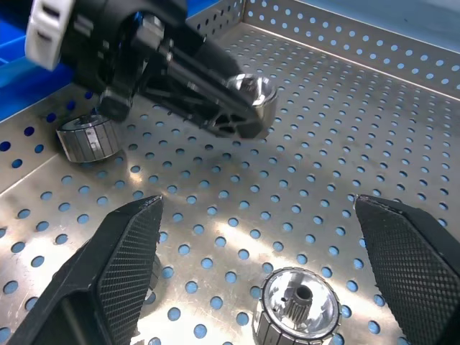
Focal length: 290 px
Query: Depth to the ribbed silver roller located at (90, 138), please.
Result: about 18.1 cm
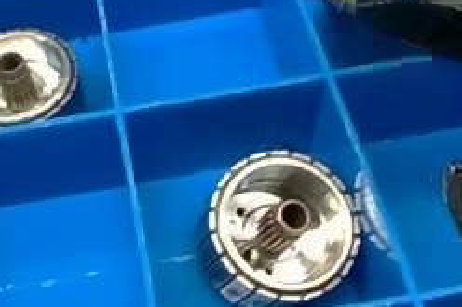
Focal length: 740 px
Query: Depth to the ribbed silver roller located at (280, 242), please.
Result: about 17.1 cm
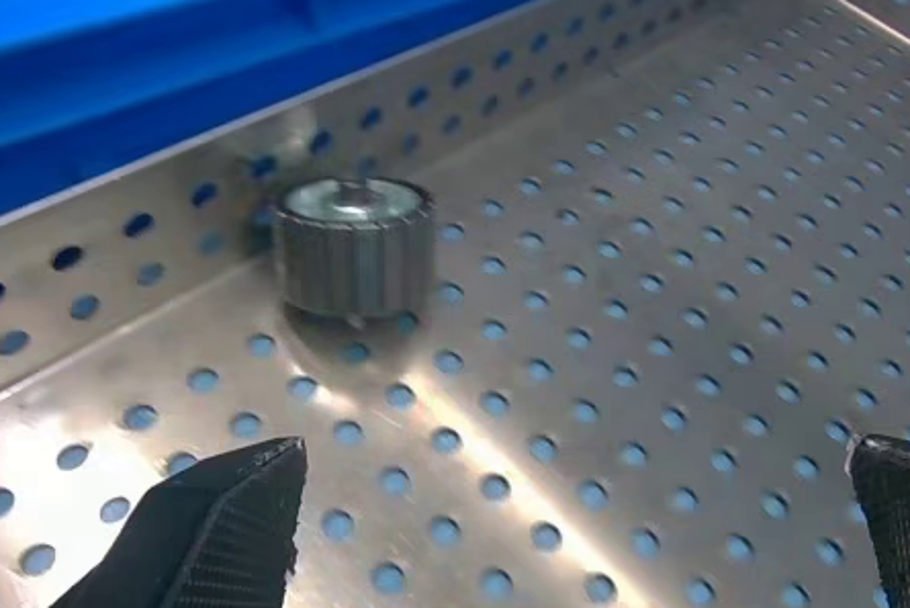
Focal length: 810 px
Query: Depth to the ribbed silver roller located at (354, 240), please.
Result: about 18.0 cm
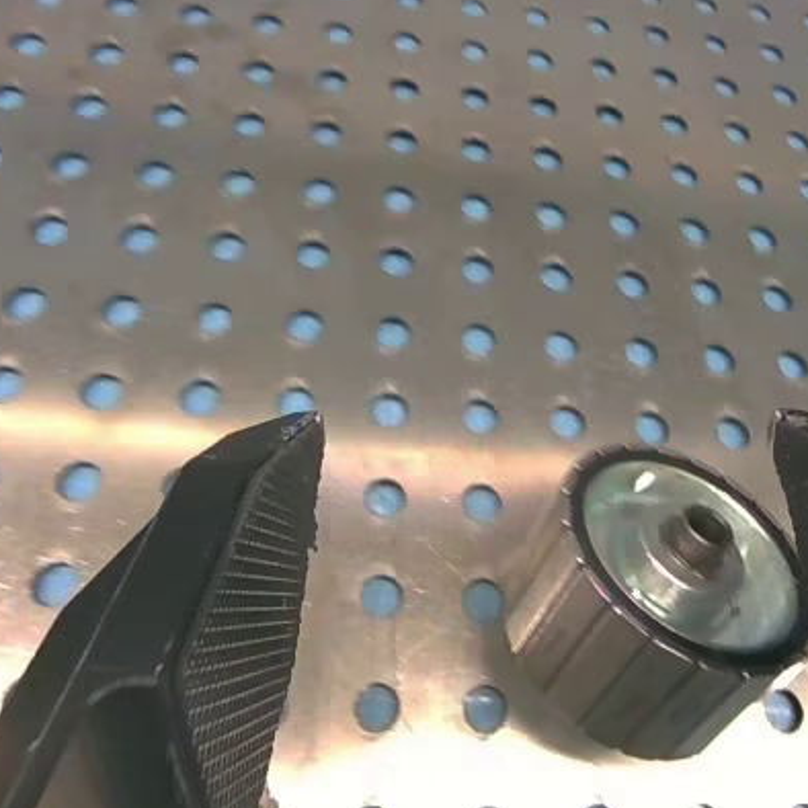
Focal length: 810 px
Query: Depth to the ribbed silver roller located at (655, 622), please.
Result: about 9.6 cm
